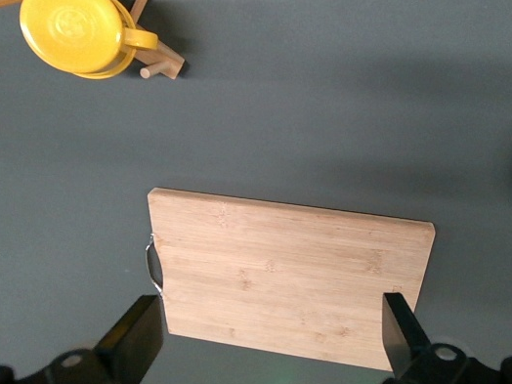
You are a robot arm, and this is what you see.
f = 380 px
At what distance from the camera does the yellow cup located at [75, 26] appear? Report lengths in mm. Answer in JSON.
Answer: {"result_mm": 275}
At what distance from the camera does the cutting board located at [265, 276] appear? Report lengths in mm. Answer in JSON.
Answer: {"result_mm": 472}
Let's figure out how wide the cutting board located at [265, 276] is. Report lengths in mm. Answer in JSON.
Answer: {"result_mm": 326}
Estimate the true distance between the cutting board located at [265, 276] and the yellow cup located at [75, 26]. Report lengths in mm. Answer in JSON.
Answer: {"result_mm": 330}
